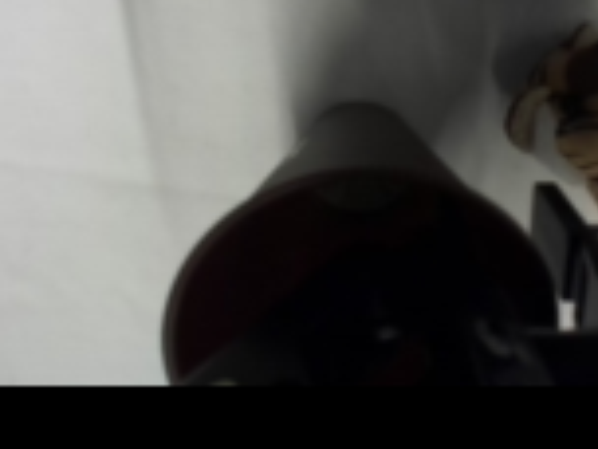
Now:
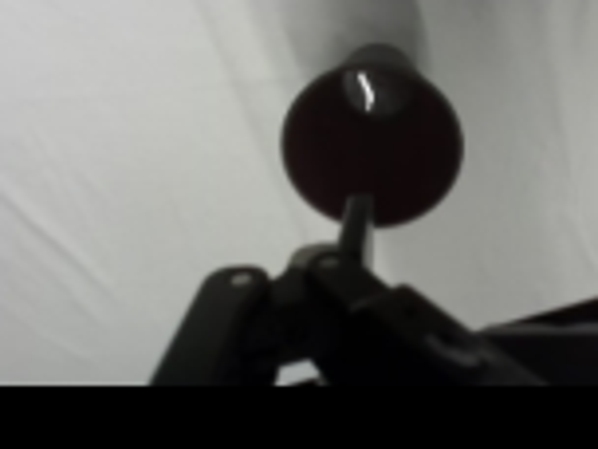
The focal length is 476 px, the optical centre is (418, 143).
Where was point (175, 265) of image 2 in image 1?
out of view
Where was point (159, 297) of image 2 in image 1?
out of view
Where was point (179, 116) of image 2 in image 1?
out of view
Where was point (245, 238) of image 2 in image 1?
out of view
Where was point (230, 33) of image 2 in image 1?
out of view
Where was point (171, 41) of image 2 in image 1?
out of view
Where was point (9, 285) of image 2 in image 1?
out of view
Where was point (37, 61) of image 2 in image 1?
out of view
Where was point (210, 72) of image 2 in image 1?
out of view
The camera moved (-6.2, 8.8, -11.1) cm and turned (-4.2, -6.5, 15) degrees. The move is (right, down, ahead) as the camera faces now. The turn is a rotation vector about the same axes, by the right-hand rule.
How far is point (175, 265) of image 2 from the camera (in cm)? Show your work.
Same point in image 1: out of view, so can't triangulate
Depth ≈ 42.2 cm
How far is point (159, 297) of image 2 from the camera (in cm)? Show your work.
Same point in image 1: out of view, so can't triangulate
Depth ≈ 43.5 cm
